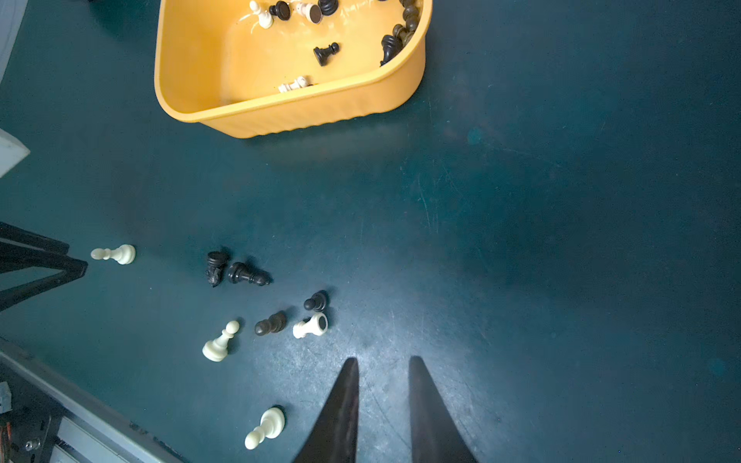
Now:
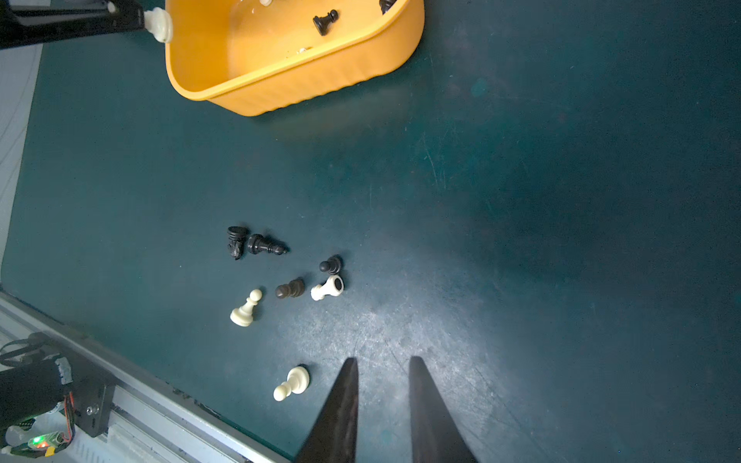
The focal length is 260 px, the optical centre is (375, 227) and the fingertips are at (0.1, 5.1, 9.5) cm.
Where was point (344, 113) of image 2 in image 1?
[339, 145]
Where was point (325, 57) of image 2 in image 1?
[325, 95]
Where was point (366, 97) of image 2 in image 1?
[362, 131]
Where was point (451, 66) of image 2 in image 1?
[448, 112]
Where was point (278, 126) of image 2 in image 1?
[269, 150]
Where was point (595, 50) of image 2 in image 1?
[585, 114]
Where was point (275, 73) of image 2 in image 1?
[272, 105]
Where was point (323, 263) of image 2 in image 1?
[308, 301]
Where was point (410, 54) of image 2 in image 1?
[409, 96]
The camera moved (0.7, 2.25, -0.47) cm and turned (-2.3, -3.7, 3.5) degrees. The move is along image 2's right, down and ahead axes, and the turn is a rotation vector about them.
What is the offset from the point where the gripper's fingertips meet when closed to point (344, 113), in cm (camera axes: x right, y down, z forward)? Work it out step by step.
Match in image 1: (339, 145)
Lens distortion: small, but non-square pixels can throw off triangulation
Depth by eye ≈ 26.1 cm
Right of the camera ≈ -3.1 cm
Down from the camera ≈ -10.7 cm
From the fingertips = (right, down, depth) − fingertips = (-3.1, -10.7, 26.1) − (0.1, 5.1, 9.5) = (-3.2, -15.8, 16.6) cm
Is that point where the fingertips would close? no
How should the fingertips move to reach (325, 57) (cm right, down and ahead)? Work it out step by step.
Match in image 1: (325, 95)
Lens distortion: small, but non-square pixels can throw off triangulation
Depth by eye ≈ 19.6 cm
Right of the camera ≈ -3.7 cm
Down from the camera ≈ -11.9 cm
From the fingertips = (right, down, depth) − fingertips = (-3.7, -11.9, 19.6) − (0.1, 5.1, 9.5) = (-3.8, -17.0, 10.1) cm
Is that point where the fingertips would close? no
